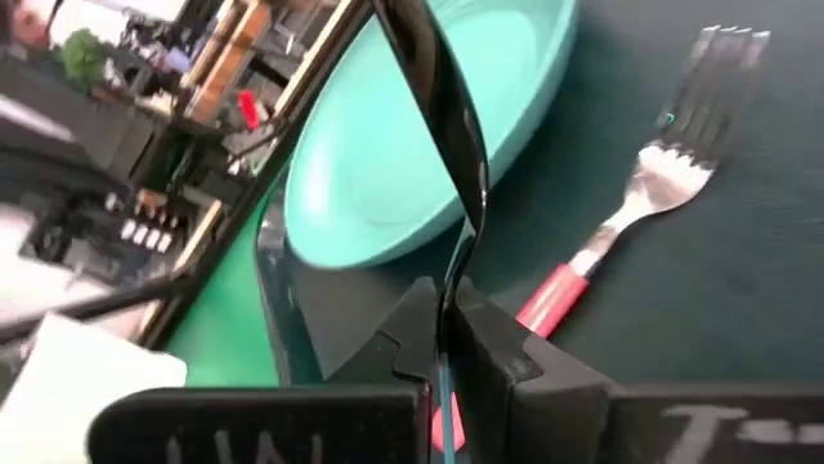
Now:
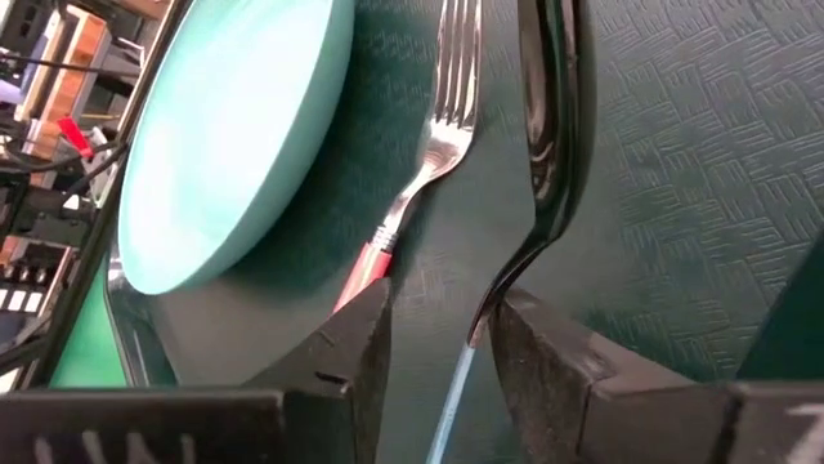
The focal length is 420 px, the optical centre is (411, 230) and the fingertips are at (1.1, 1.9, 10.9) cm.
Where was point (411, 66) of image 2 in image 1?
[627, 93]
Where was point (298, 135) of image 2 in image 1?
[501, 152]
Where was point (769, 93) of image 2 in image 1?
out of view
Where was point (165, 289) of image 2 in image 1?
[331, 265]
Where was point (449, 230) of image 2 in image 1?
[664, 270]
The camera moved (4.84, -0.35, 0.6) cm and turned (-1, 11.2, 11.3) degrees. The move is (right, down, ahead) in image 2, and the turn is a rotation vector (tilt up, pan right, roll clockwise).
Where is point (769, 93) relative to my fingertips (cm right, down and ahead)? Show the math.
Same point in image 1: out of view, so can't triangulate
Depth ~ 10.7 cm
Right of the camera ~ 9.3 cm
Down from the camera ~ -3.5 cm
Offset = (right, down, depth) - fingertips = (9.3, -3.5, 10.7) - (1.1, 1.9, 10.9) = (8.2, -5.4, -0.2) cm
If I closed now, would that point be between the fingertips? no
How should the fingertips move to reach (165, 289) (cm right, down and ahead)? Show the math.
Same point in image 1: (331, 265)
Lens distortion: small
Corrected for the turn = (331, 265) rotated by (1, -11.2, -11.3) degrees = (251, 284)
Disparity in x = 251 - 165 = 86 px
Pixels from centre = 251 - 411 = -160 px
Depth = (focal length * move right - pixels from centre * move ahead) / disparity = (420 * 4.84 - (-160) * 0.6) / 86 = (2032.8 - (-96)) / 86 = 2128.8 / 86 = 24.8 cm
Right of the camera ~ -14.7 cm
Down from the camera ~ 3.5 cm
Offset = (right, down, depth) - fingertips = (-14.7, 3.5, 24.8) - (1.1, 1.9, 10.9) = (-15.8, 1.6, 13.9) cm
If I closed now, would that point be between the fingertips? no
